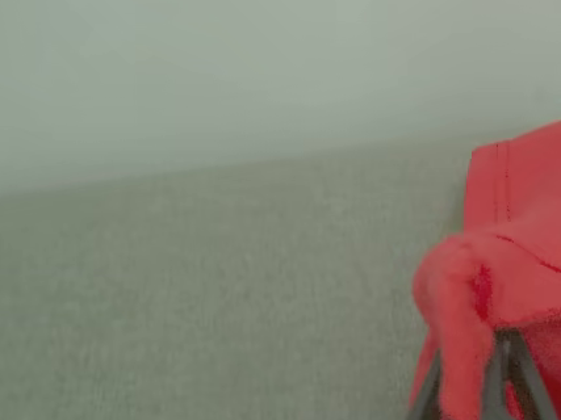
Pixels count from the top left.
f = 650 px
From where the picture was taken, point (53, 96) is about 481 mm away.
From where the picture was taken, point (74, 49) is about 461 mm away.
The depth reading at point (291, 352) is 233 mm.
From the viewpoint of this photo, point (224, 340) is 245 mm away.
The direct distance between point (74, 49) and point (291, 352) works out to 300 mm.
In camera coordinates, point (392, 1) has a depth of 438 mm.
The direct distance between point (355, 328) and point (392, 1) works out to 277 mm.
